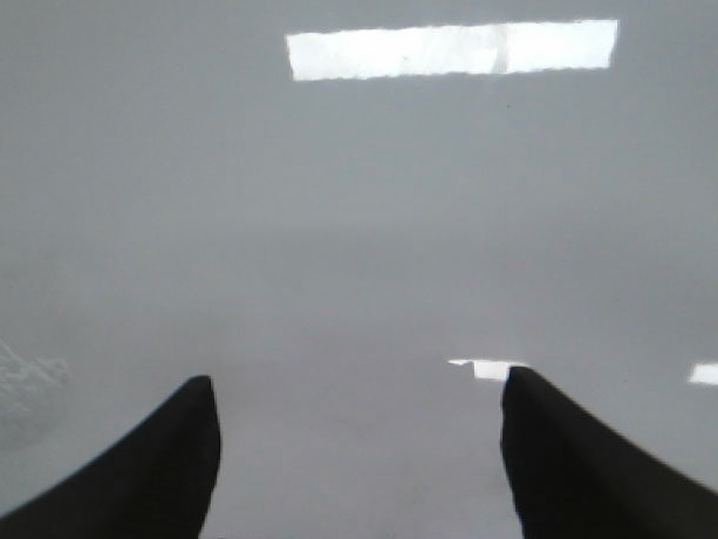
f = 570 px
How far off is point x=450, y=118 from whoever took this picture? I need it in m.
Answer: 0.304 m
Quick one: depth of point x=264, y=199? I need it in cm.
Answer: 30.8 cm
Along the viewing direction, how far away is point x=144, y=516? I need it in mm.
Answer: 78 mm
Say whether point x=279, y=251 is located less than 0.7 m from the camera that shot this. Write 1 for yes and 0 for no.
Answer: 1
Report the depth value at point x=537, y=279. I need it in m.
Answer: 0.298 m
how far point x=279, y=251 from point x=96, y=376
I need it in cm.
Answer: 11.8 cm
